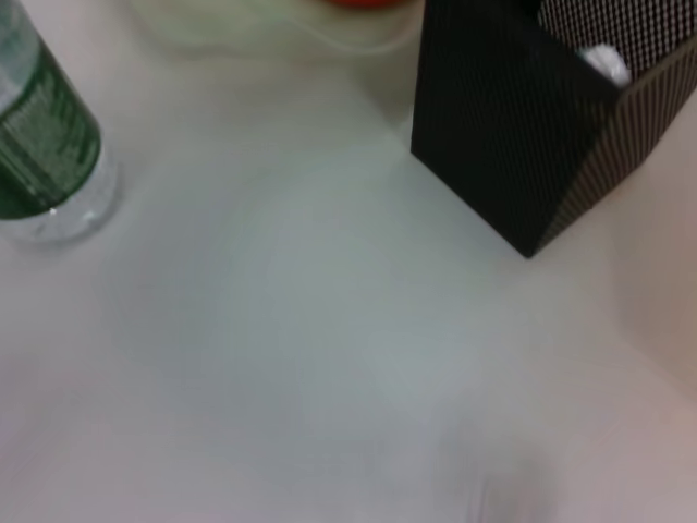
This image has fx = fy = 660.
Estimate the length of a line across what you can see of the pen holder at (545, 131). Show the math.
Actual size ≈ 9.5 cm
Edge pixels: (413, 129), (667, 129)
Size in pixels = 667 - 413 = 254 px
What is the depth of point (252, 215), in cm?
27.8
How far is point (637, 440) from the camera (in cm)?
23.6
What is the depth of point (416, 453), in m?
0.236
